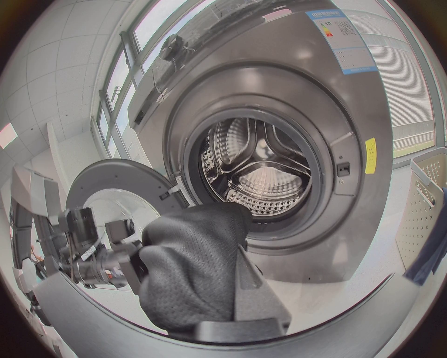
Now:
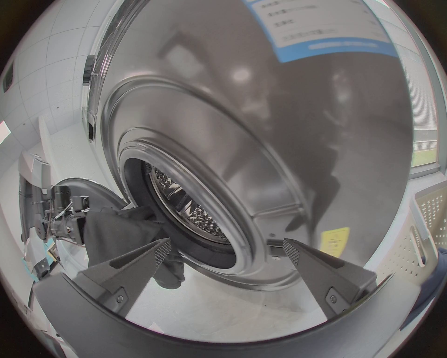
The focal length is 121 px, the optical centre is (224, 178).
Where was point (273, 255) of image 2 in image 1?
[340, 177]
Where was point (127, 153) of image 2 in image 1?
[222, 114]
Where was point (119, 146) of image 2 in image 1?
[200, 114]
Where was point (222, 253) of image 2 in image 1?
[275, 222]
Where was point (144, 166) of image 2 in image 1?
[204, 143]
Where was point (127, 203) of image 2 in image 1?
[173, 184]
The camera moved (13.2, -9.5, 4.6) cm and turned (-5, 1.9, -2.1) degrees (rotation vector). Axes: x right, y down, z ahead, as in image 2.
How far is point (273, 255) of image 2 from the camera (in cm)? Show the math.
Match in image 1: (340, 177)
Lens distortion: too large to triangulate
Depth ≈ 11.1 cm
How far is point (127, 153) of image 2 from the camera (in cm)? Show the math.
Match in image 1: (222, 114)
Lens distortion: too large to triangulate
Depth ≈ 14.3 cm
